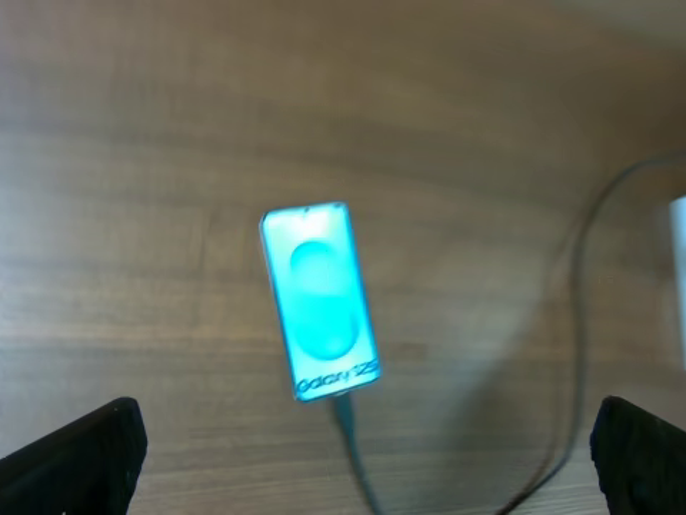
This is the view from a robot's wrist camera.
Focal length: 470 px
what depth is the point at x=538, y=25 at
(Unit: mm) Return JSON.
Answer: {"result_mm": 489}
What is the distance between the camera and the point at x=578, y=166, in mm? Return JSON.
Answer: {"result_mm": 480}
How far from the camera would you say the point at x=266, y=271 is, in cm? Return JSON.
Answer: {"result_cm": 35.9}
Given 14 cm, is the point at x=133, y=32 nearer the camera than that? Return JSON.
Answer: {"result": false}
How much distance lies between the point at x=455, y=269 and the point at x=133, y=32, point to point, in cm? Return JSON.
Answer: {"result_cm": 31.8}
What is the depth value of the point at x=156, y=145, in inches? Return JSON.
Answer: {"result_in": 13.6}
